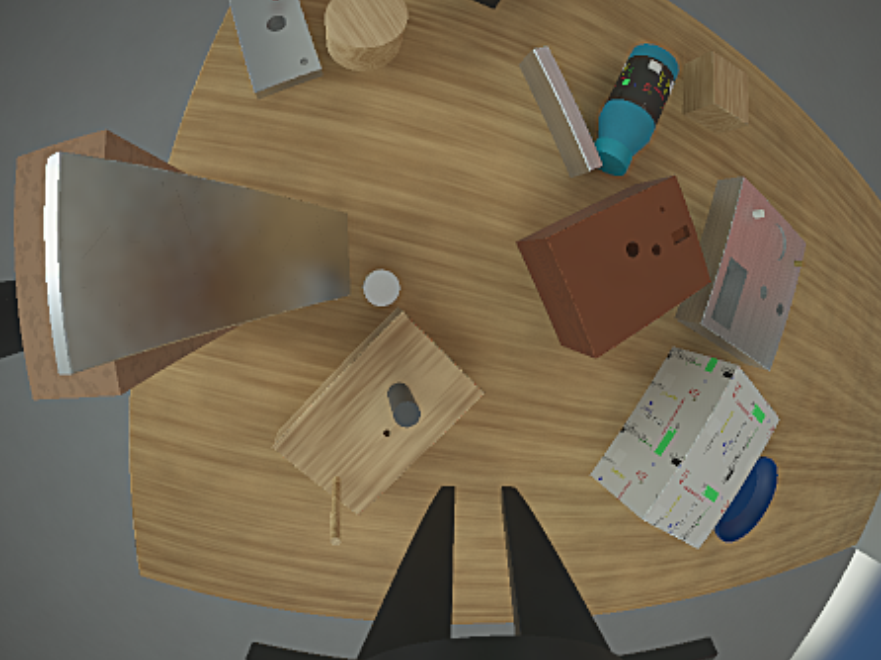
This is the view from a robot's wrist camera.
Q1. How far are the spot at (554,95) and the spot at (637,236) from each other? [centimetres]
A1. 11.2

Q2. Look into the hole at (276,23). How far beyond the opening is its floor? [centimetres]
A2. 1.0

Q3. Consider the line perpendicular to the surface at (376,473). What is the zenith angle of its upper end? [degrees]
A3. 0

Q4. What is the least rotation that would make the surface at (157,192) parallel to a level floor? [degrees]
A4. 70

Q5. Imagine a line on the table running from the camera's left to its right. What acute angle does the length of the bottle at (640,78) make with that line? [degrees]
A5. 61

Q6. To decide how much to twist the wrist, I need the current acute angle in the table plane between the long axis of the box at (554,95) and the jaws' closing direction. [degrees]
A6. 64

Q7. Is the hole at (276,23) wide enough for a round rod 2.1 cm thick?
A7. No

